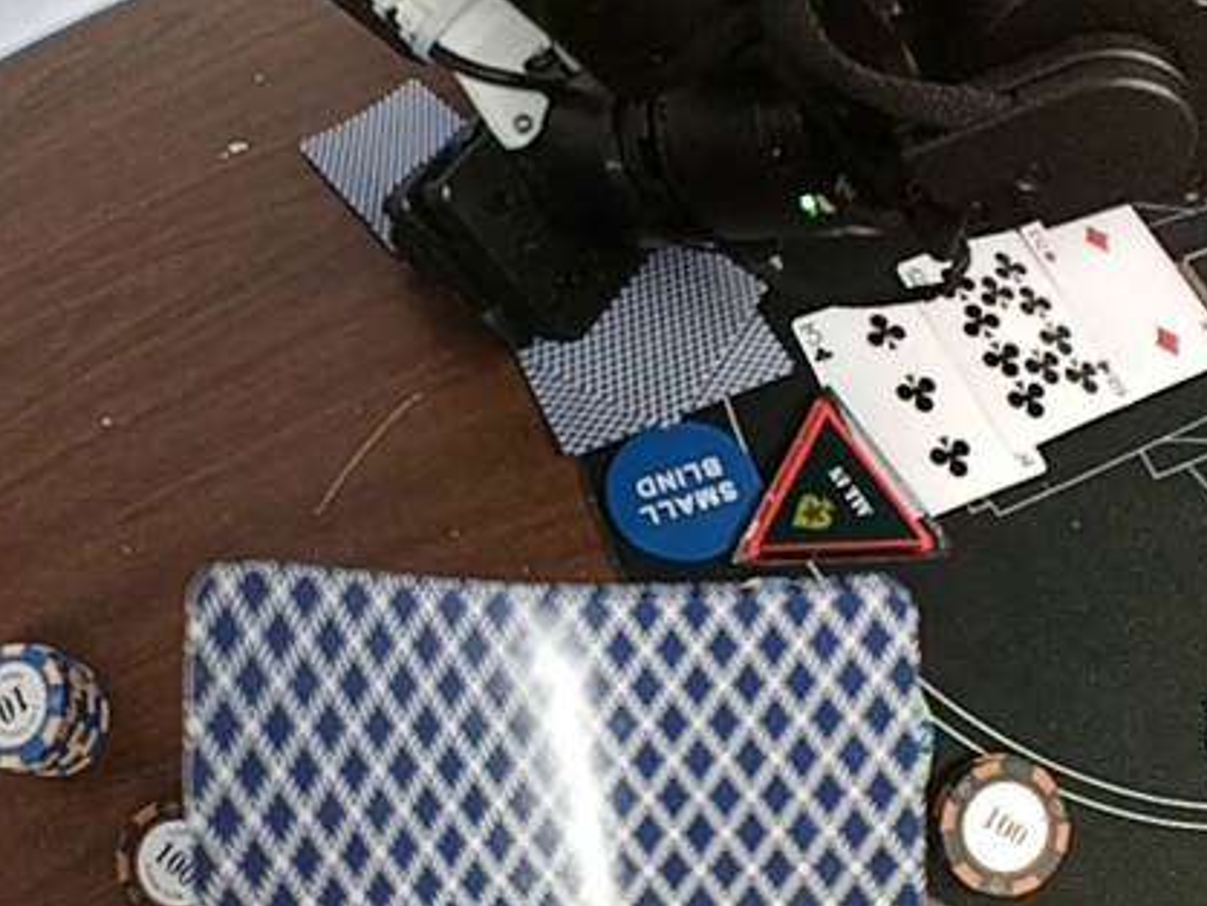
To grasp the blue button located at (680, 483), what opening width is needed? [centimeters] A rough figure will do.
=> 5 centimeters.
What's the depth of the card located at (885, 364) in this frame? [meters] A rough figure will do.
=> 0.33 meters.
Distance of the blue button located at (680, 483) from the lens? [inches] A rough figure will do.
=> 12 inches.
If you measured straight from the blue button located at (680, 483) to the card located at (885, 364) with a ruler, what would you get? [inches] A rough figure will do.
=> 3 inches.
